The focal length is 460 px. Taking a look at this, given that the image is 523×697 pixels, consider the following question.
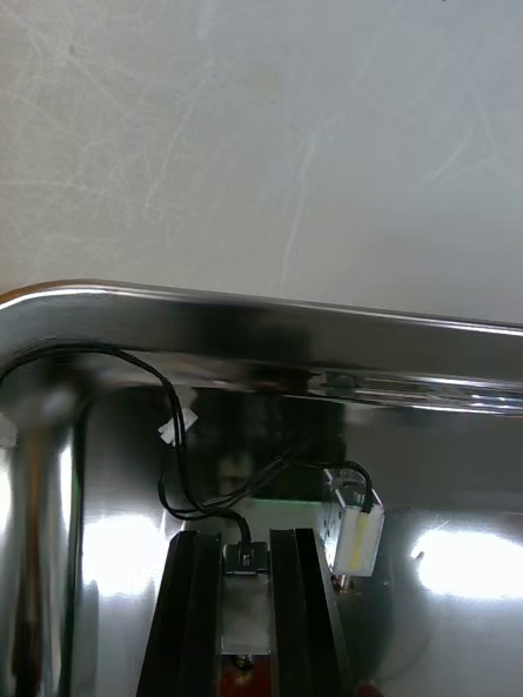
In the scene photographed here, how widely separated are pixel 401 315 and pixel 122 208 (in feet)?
0.224

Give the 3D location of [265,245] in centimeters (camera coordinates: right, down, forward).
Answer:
(0.1, -2.5, 11.2)

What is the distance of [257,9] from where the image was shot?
0.100 metres

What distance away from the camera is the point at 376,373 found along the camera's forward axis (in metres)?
0.092

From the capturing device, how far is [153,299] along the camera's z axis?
0.271 ft

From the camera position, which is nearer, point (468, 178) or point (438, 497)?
point (468, 178)

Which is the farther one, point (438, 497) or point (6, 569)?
point (438, 497)

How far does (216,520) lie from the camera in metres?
0.128

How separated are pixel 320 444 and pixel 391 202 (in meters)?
0.065

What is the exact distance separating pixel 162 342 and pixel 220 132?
0.054 meters

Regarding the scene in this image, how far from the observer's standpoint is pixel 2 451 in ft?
0.336

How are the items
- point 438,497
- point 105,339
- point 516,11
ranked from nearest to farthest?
point 105,339, point 516,11, point 438,497

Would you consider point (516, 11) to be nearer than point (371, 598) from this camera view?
Yes

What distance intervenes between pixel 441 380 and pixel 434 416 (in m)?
0.035

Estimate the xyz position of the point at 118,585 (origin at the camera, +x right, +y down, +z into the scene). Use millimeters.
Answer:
(-40, 66, 130)

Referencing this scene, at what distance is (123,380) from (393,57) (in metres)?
0.101

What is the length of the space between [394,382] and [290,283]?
0.036 m

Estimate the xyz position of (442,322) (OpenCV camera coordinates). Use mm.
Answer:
(35, -5, 90)

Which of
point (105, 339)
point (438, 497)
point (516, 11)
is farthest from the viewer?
point (438, 497)

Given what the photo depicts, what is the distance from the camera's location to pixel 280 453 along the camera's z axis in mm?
125

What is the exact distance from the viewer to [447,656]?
14.9 cm

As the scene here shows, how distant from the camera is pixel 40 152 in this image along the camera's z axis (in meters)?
0.103

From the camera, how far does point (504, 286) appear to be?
12.1cm
